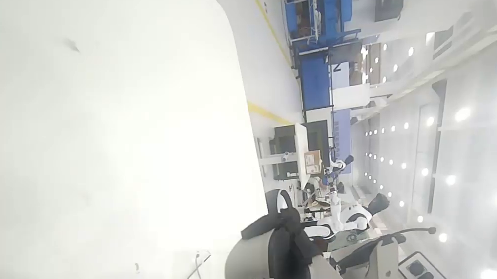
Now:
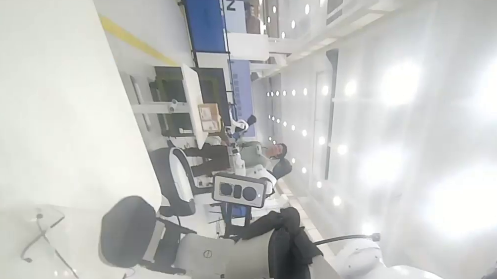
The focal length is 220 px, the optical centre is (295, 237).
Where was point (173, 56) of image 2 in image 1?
[288, 117]
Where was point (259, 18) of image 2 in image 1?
[362, 71]
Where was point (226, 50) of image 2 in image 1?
[331, 104]
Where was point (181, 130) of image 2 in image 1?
[288, 174]
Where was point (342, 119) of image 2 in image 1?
[452, 148]
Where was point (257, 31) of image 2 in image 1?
[359, 82]
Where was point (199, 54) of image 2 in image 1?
[307, 112]
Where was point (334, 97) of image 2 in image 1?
[441, 126]
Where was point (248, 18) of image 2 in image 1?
[352, 73]
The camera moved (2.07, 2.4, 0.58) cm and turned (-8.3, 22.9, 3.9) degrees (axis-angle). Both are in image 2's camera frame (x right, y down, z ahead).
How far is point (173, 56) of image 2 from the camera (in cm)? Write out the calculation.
Match in image 1: (288, 117)
Lens distortion: small
Without the rotation = (288, 117) rotated by (8.3, -22.9, -3.9) degrees = (176, 58)
Disparity in x = 176 - 173 = 3 px, too small to triangulate
Depth by eye ≈ 329.4 cm
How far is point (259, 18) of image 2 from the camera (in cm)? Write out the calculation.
Match in image 1: (362, 71)
Lens distortion: small
Without the rotation = (362, 71) rotated by (8.3, -22.9, -3.9) degrees = (261, 20)
Disparity in x = 261 - 259 = 2 px, too small to triangulate
Depth by eye ≈ 486.1 cm
